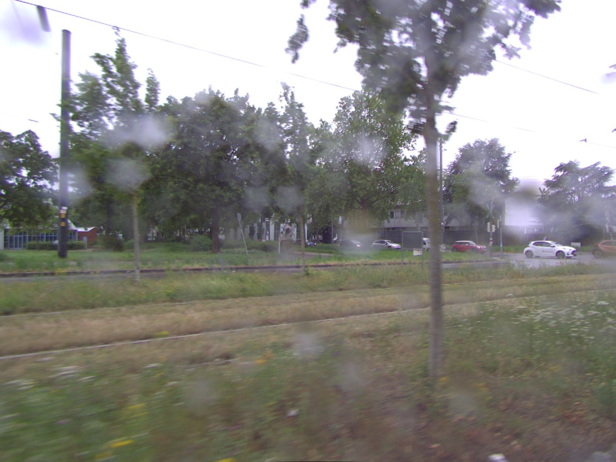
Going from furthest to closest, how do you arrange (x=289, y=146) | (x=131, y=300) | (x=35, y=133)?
1. (x=35, y=133)
2. (x=289, y=146)
3. (x=131, y=300)

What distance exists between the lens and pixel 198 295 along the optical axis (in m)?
9.47

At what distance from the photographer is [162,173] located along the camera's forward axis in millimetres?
29252

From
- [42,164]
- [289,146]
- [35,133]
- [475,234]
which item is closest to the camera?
[289,146]

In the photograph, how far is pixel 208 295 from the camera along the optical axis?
9177mm

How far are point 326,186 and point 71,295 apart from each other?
113 feet

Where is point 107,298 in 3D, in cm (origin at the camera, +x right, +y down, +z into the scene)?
(-454, 147, 871)

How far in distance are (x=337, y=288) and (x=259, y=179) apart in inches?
954

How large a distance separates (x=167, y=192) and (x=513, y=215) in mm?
61295

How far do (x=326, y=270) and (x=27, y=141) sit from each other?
30.6 m

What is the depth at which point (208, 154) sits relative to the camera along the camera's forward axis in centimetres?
2619

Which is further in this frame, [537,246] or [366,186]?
[366,186]

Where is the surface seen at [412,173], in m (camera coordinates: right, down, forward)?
(11.80, -6.15, 42.21)

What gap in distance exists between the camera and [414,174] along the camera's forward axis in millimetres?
39894

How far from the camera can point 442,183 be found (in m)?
67.6

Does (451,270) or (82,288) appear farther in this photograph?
(451,270)

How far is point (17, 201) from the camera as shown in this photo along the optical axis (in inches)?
1223

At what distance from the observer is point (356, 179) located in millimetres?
40634

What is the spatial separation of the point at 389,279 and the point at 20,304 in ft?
32.1

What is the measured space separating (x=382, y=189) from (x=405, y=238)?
88.8 ft

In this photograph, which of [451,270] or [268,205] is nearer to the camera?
[451,270]

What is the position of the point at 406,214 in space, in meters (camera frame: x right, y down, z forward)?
(18.78, -2.99, 71.46)

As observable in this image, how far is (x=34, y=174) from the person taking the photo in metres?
34.0
